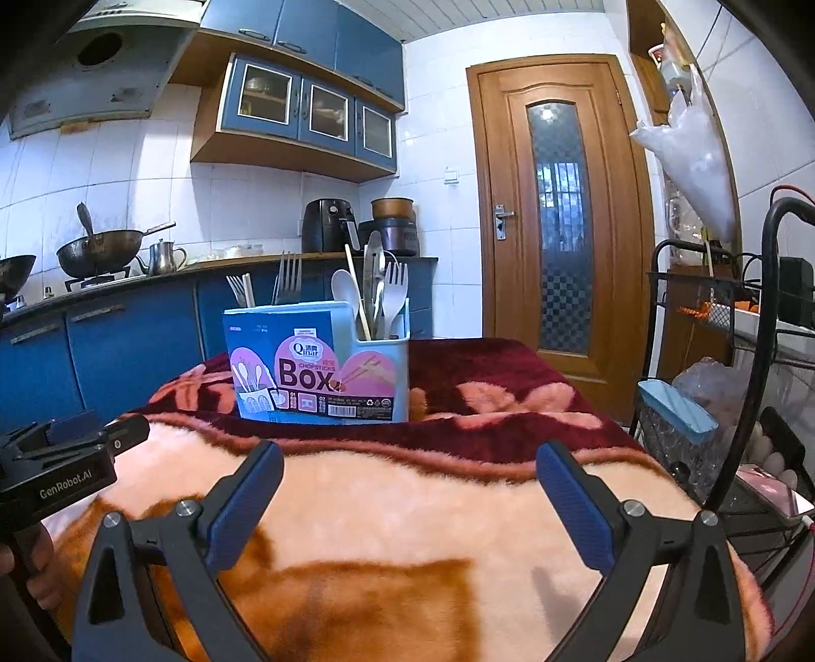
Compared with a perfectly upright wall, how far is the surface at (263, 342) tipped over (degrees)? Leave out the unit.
3
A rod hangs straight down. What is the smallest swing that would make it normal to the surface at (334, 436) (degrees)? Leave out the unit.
0
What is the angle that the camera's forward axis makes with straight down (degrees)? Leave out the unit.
78
